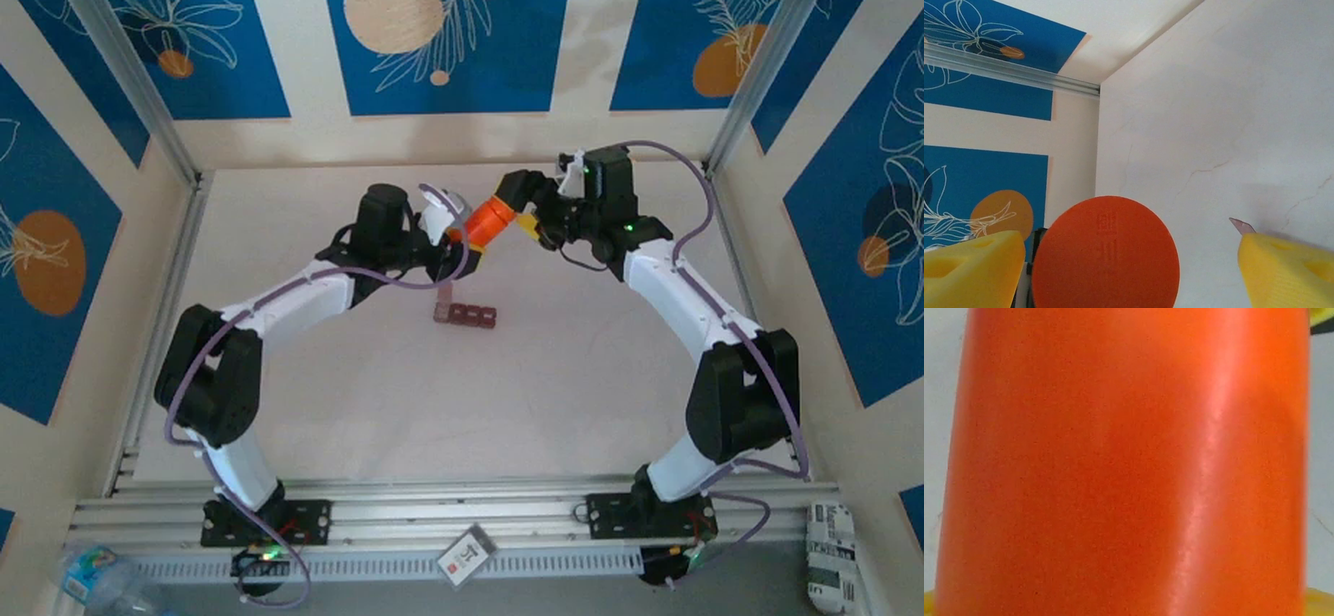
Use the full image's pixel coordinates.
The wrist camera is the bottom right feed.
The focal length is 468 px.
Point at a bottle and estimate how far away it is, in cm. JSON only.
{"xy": [1123, 443], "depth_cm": 5.4}
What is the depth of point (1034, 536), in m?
0.054
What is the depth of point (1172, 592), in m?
0.053
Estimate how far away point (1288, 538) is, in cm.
6.1
